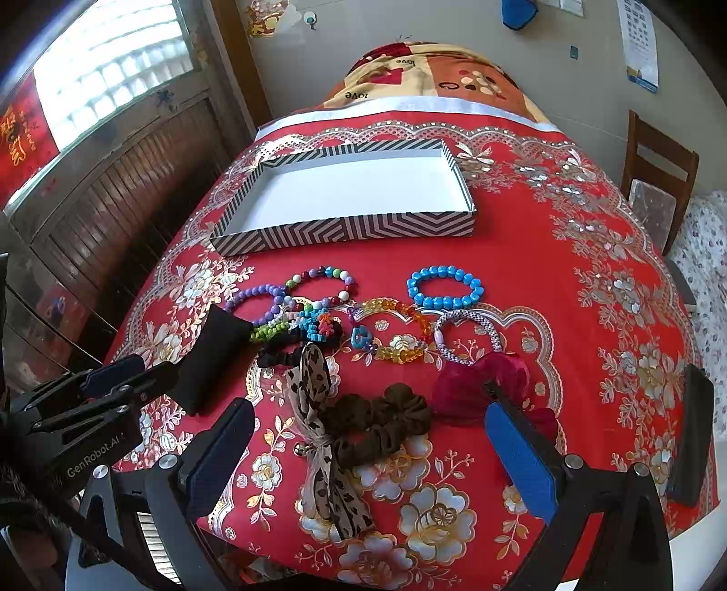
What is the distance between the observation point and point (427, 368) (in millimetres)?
223

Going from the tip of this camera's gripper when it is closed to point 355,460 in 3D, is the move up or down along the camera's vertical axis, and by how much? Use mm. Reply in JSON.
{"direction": "down", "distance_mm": 61}

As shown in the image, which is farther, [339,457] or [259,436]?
[259,436]

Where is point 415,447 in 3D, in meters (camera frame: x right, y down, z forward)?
(0.037, 0.092, 0.191)

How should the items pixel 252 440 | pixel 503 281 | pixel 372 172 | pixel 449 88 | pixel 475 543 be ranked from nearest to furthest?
1. pixel 475 543
2. pixel 252 440
3. pixel 503 281
4. pixel 372 172
5. pixel 449 88

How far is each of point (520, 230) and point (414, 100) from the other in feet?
1.276

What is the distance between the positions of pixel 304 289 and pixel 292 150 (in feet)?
1.249

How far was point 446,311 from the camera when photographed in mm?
249

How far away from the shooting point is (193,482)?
60 millimetres

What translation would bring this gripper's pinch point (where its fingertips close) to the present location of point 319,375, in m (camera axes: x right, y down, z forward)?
(-0.032, -0.001, 0.053)

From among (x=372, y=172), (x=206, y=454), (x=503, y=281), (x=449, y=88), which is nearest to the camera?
(x=206, y=454)

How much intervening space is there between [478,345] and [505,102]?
59.8 centimetres

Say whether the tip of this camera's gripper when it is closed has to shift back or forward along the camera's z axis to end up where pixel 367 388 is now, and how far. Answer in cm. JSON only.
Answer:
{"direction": "forward", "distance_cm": 9.3}

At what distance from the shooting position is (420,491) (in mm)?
172

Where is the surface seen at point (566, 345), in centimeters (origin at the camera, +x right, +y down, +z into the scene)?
(18.5, 2.1, 21.0)

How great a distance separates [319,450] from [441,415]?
92mm

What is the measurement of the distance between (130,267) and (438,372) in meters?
0.603

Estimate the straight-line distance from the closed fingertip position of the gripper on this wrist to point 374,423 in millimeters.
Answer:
65

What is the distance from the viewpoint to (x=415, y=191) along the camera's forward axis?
0.355m

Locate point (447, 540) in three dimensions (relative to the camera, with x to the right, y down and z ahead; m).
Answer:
(0.057, 0.152, 0.146)

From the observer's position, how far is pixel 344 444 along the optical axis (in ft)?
0.607

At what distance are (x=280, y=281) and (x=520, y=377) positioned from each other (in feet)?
0.840

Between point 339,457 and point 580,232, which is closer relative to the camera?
point 339,457

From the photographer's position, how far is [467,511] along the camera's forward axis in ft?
0.516

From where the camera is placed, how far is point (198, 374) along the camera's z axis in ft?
0.731

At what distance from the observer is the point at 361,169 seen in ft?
1.349

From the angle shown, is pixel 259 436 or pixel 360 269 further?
pixel 360 269
